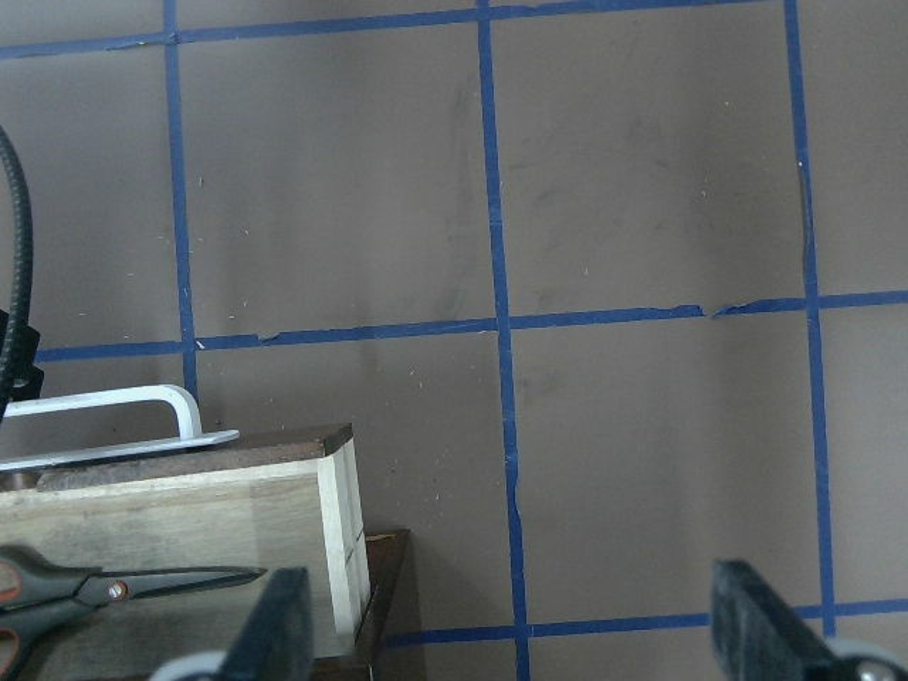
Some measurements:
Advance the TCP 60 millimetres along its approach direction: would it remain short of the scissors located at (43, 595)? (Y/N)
Y
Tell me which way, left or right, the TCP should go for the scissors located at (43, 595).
left
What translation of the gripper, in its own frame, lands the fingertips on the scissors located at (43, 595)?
left by 216 millimetres, then down by 82 millimetres, then forward by 150 millimetres
